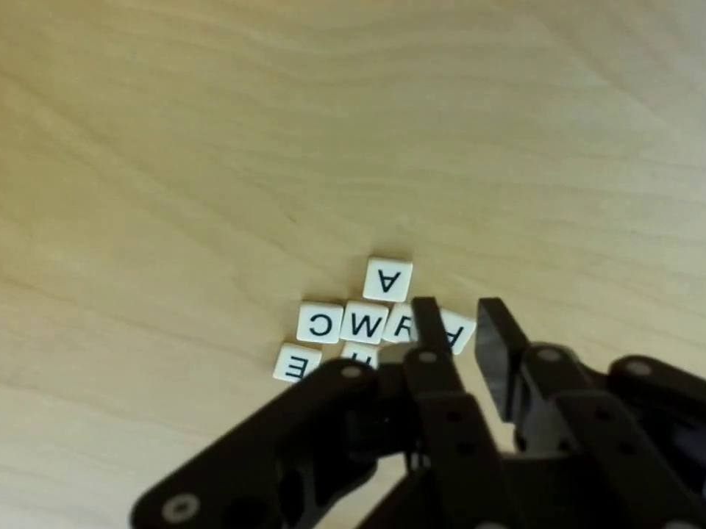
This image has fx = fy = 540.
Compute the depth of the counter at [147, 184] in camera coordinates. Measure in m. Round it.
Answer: Approximately 0.21 metres
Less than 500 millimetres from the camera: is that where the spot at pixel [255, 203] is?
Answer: Yes
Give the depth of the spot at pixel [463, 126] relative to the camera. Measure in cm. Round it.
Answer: Approximately 20 centimetres
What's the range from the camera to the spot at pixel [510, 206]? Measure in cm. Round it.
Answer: Approximately 22 centimetres
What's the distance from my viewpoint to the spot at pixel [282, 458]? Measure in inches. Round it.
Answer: Approximately 4 inches
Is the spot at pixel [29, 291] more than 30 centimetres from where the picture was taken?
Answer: No
